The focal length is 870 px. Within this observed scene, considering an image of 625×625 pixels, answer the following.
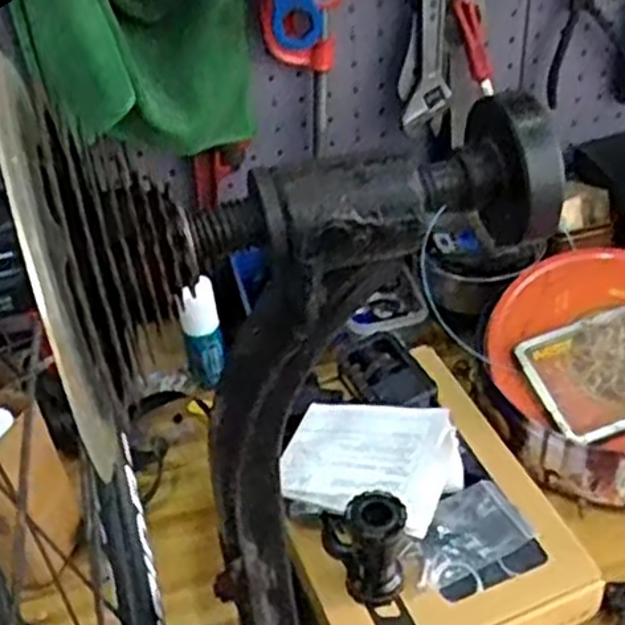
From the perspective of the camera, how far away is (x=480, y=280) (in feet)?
3.217

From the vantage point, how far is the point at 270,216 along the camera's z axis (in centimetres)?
30.4

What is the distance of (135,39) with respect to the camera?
0.782 m

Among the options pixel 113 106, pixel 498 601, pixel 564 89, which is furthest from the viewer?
pixel 564 89

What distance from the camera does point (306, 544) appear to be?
743 millimetres

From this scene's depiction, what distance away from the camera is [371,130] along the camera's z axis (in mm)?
966

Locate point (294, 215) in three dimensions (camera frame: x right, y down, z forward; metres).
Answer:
(-0.006, -0.034, 0.304)

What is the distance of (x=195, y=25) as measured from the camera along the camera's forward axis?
0.792 metres

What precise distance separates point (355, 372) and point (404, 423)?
12.6 centimetres

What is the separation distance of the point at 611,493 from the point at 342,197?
60.2 cm

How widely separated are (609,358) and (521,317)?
99 mm

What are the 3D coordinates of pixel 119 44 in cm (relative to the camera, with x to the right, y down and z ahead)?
(-16.8, -23.5, 77.0)

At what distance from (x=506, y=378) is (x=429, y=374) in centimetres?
7.7

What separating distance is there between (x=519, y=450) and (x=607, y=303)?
20.0cm

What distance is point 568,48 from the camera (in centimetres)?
95.0

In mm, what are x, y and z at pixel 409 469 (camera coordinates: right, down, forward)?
(80, 129, 712)

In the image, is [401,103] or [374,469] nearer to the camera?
[374,469]

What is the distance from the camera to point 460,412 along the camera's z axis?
846mm

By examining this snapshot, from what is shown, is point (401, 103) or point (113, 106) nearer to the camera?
point (113, 106)

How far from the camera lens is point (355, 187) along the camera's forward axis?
0.309 m

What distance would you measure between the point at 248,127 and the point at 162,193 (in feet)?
0.384

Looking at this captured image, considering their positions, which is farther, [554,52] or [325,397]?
[554,52]

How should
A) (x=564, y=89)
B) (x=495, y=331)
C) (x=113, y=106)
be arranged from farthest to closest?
(x=564, y=89) > (x=495, y=331) > (x=113, y=106)
